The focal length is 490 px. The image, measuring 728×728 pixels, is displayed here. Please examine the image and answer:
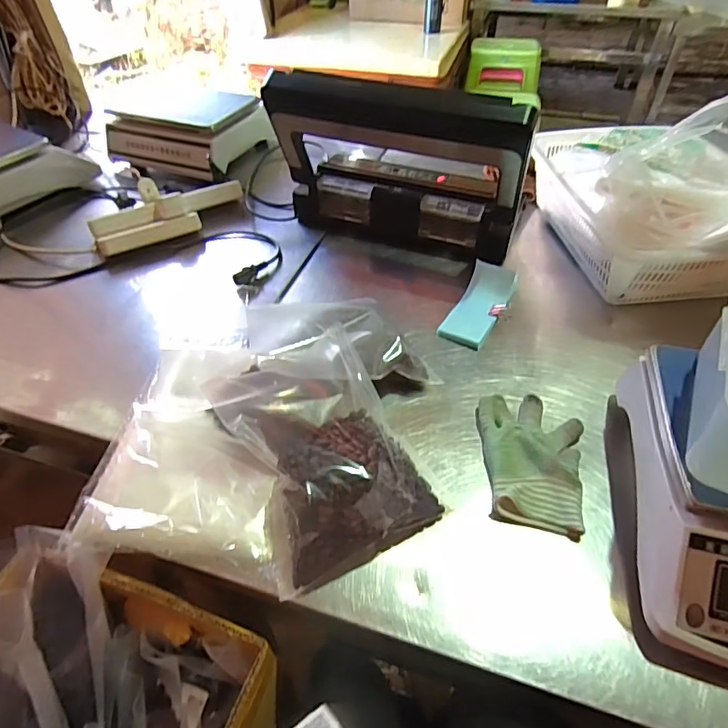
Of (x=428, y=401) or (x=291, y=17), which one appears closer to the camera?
(x=428, y=401)

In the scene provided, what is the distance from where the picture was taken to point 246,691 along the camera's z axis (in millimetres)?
422

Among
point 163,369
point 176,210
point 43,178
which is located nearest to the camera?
point 163,369

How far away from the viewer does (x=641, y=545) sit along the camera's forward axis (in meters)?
0.45

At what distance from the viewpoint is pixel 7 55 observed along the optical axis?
113.1cm

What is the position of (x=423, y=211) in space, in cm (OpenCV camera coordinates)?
(9.5, -24.4, 78.3)

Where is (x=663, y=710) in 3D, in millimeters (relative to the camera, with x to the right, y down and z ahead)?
(238, 275, 390)

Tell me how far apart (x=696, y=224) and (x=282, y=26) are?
238.3 cm

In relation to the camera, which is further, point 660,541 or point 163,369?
point 163,369

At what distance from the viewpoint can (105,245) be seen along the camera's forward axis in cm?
80.3

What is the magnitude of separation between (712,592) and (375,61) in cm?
204.0

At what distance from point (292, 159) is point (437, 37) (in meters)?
1.71

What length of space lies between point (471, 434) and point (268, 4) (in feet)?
7.10

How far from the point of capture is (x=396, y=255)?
2.922 ft

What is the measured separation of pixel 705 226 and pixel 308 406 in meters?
0.54

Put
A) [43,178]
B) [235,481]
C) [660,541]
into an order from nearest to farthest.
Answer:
[660,541]
[235,481]
[43,178]

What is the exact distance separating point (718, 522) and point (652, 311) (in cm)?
40.9

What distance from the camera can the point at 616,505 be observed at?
1.651 ft

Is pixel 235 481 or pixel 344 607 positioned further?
pixel 235 481

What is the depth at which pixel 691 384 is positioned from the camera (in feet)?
1.54

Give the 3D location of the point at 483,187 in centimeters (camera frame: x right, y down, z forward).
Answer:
(19.4, -28.5, 79.3)

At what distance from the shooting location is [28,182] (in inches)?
35.56

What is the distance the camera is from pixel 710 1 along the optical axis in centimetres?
194.6
